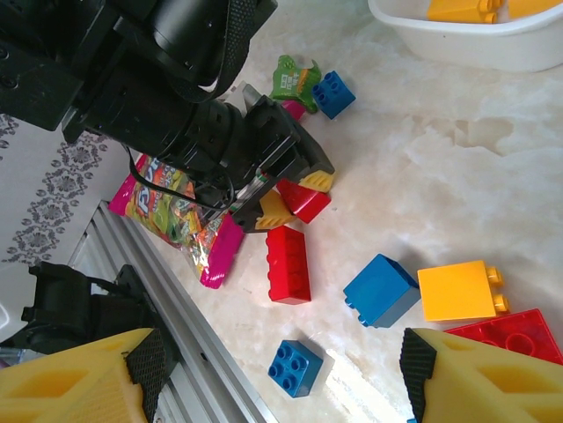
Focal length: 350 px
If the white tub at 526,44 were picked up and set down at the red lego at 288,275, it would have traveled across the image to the left.
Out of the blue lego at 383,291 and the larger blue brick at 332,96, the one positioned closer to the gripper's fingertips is the blue lego.
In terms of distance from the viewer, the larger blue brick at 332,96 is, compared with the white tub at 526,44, farther.
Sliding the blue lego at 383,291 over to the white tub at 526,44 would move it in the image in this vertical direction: up.
